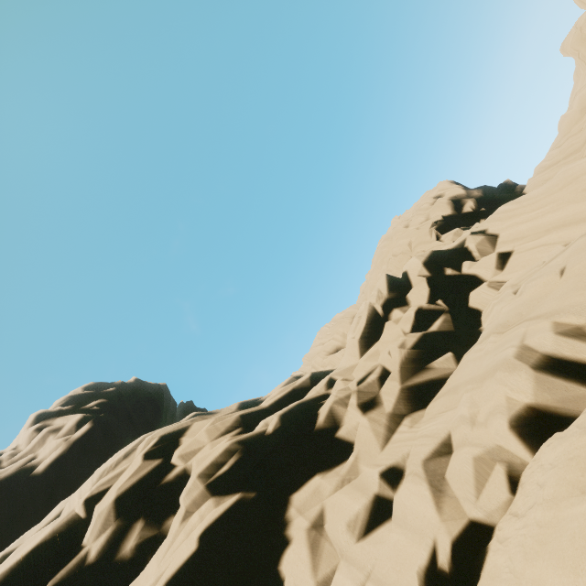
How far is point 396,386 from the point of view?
390 inches

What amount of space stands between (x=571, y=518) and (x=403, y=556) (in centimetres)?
329

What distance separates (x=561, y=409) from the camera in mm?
6160

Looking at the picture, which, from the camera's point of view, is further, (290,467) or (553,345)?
(290,467)

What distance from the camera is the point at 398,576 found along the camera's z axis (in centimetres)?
571

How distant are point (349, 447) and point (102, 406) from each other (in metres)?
37.2

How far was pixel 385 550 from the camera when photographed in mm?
6281

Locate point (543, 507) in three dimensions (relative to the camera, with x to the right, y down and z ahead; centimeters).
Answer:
(409, 351, 479)

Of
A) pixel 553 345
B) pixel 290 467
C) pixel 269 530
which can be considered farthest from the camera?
pixel 290 467

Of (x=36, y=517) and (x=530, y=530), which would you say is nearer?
(x=530, y=530)

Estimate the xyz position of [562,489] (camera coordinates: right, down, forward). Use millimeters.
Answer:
(4278, 3116, 4648)

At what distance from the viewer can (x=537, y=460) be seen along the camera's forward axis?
18.8ft

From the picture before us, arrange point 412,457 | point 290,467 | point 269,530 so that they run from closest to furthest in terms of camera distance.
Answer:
1. point 412,457
2. point 269,530
3. point 290,467

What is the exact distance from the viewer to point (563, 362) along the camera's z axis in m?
6.43

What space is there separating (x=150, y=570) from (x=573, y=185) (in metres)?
20.6

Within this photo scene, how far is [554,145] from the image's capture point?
858 inches

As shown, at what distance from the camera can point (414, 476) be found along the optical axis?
7062 mm

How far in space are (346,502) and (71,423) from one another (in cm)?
3289

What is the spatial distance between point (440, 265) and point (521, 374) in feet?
27.9

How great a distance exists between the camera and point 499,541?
5383 millimetres

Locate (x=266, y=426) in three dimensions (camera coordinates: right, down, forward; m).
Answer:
(-0.96, 4.89, 10.76)

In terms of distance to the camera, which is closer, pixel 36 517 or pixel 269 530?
pixel 269 530

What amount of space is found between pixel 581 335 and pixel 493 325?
294 cm
